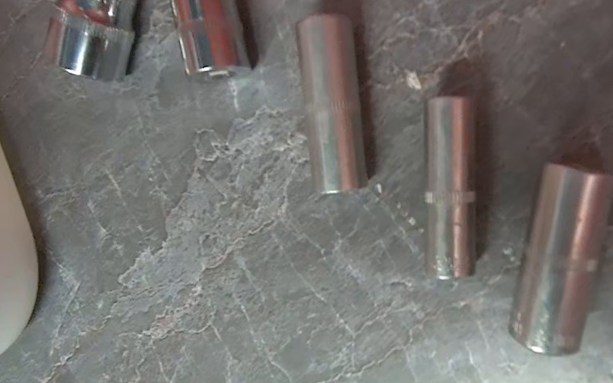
(1) Measure the surface at x=506, y=237 to the surface at x=347, y=12, straight line. (in inches)
Solution: 3.2
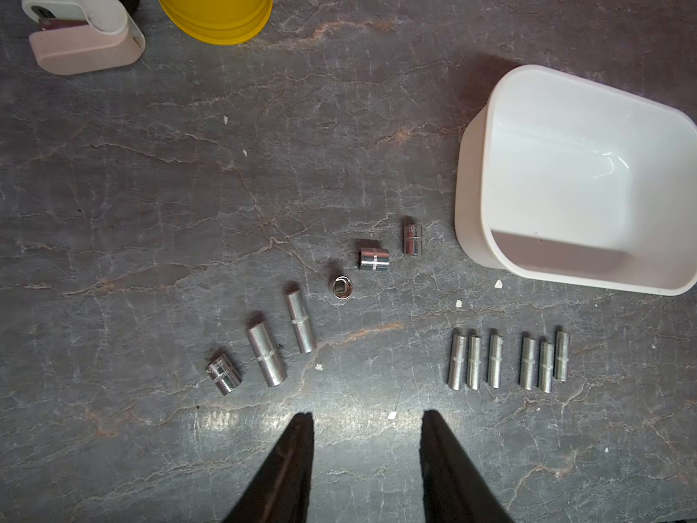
(2) Measure the surface at x=73, y=422 to the surface at x=270, y=202, straight line. (in inches)
Solution: 8.2
